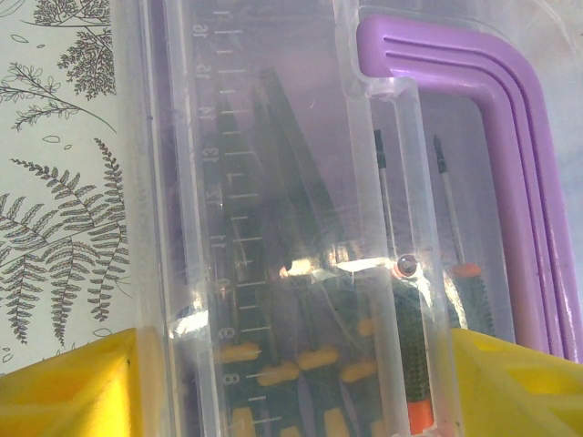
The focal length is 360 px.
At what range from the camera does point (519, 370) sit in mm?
67

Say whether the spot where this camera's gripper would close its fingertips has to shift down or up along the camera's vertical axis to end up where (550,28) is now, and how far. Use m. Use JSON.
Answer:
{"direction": "up", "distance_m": 0.175}

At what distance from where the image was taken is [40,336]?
0.185 metres

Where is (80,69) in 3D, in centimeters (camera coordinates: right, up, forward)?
(-12.1, 8.4, 19.8)

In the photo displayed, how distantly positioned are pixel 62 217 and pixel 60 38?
10.1 centimetres

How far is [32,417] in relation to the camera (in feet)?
0.186

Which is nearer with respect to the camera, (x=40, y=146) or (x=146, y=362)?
(x=146, y=362)

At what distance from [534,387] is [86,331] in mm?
201

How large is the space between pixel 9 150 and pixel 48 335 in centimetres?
10.1

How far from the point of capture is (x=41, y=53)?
0.640 ft

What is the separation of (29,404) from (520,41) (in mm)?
332

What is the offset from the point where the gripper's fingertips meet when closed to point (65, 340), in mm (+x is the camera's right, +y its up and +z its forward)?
(-124, -30, 93)

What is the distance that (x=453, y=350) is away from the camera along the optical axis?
0.076 m

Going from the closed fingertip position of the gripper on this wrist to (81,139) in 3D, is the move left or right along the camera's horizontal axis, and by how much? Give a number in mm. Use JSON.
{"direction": "left", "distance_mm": 120}

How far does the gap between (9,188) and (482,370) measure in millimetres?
228

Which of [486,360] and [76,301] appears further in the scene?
[76,301]

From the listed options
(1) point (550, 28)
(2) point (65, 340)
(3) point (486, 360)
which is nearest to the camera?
(3) point (486, 360)

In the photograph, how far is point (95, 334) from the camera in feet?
0.620

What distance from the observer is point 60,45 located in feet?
0.646

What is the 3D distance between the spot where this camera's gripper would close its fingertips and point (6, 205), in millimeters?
185

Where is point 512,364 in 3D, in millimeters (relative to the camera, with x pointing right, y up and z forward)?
(43, -29, 70)

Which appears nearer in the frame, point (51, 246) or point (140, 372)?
point (140, 372)

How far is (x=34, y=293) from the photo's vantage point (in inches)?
7.31

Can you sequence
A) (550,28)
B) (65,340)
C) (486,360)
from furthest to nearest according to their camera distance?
(550,28), (65,340), (486,360)

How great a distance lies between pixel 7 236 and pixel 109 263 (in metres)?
0.053

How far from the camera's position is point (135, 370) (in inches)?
2.90

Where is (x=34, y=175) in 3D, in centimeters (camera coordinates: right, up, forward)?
(-14.1, 2.4, 19.0)
